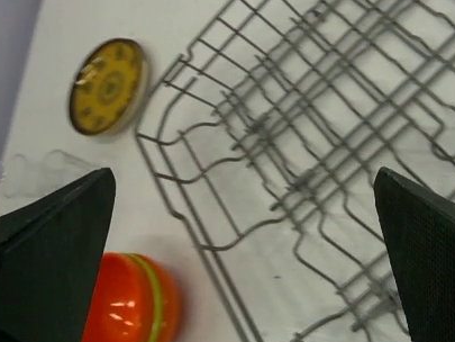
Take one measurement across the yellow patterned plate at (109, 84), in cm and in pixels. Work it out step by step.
Actual span: about 14.9 cm
Edges: (86, 134), (133, 40)
Apparent span = sqrt((133 - 86)^2 + (134 - 40)^2) = 105 px
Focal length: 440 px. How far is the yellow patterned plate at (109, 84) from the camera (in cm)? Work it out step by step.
Depth = focal length * actual span / apparent span = 440 * 14.9 / 105 = 62.4 cm
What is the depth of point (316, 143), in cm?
43.8
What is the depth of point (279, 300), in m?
0.415
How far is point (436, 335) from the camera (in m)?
0.098
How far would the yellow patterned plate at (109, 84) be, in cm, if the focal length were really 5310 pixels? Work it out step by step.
Depth = focal length * actual span / apparent span = 5310 * 14.9 / 105 = 753.5 cm
